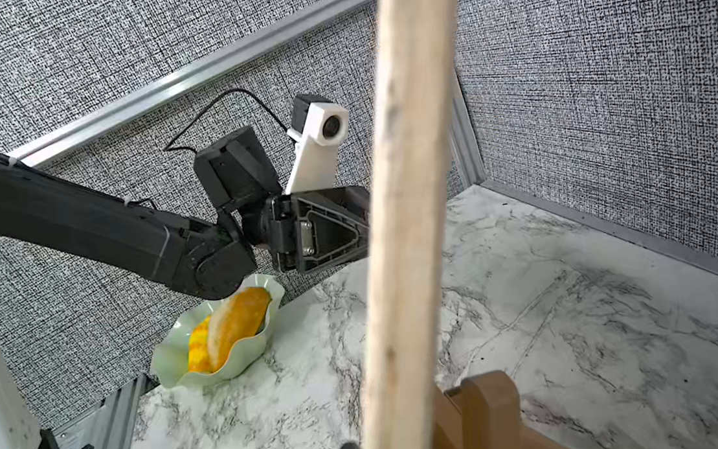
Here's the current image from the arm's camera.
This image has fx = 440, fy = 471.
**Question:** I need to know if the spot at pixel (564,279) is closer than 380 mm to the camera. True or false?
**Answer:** False

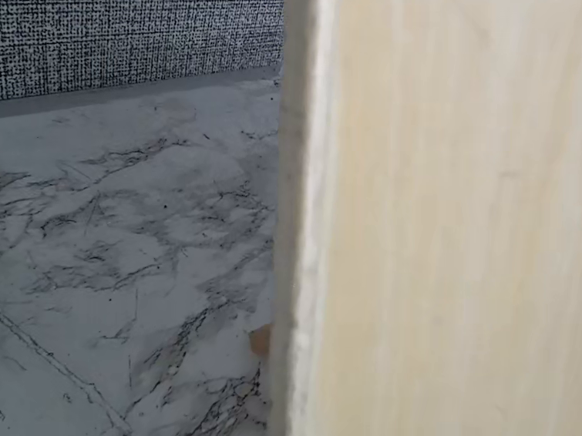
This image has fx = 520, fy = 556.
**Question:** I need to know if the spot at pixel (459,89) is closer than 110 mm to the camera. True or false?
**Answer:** True

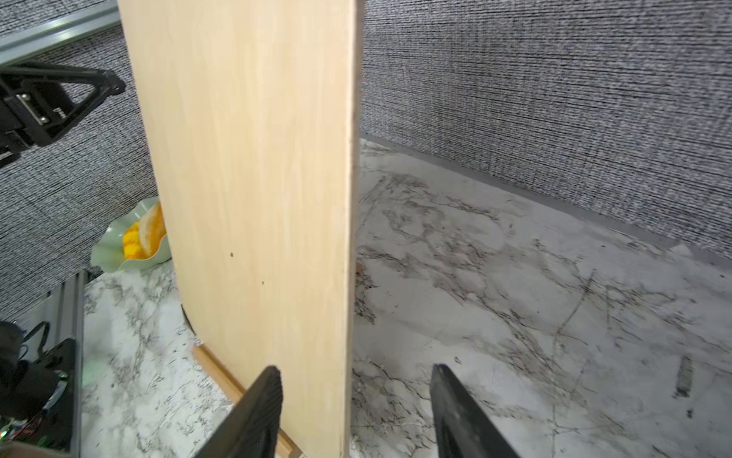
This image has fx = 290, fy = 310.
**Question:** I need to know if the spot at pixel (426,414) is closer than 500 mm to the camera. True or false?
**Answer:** True

